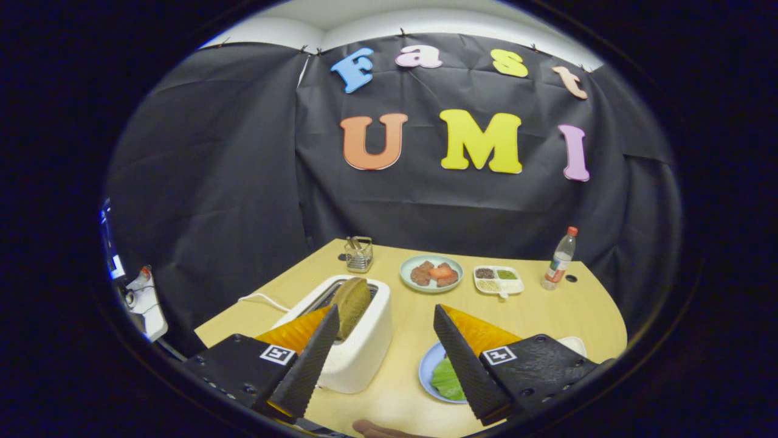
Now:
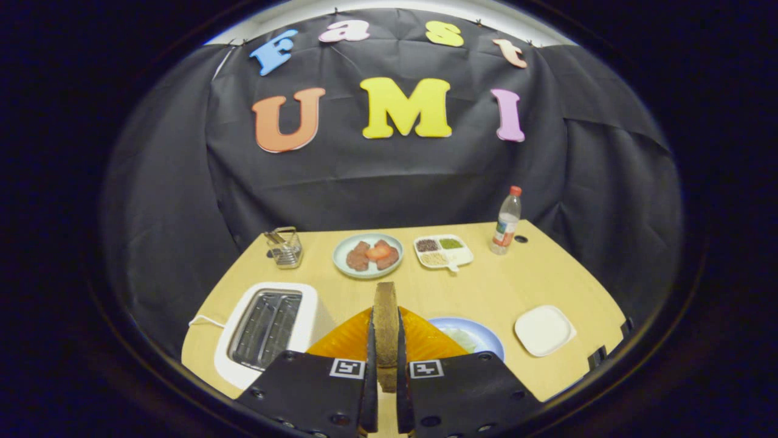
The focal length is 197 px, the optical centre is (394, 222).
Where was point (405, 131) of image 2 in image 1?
[479, 165]
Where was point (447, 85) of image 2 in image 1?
[518, 120]
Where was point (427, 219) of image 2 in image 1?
[490, 251]
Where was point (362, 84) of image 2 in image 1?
[441, 115]
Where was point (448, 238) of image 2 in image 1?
[505, 269]
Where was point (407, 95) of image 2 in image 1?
[482, 129]
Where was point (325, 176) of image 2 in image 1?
[404, 198]
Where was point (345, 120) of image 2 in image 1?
[425, 148]
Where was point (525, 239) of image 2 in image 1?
[575, 279]
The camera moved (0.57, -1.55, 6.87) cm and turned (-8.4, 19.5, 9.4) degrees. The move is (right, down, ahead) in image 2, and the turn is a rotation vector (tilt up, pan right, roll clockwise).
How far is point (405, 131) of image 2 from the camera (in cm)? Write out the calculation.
Match in image 1: (479, 165)
Lens distortion: too large to triangulate
Depth by eye ≈ 70.2 cm
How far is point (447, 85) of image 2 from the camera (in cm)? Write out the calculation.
Match in image 1: (518, 120)
Lens distortion: too large to triangulate
Depth by eye ≈ 60.2 cm
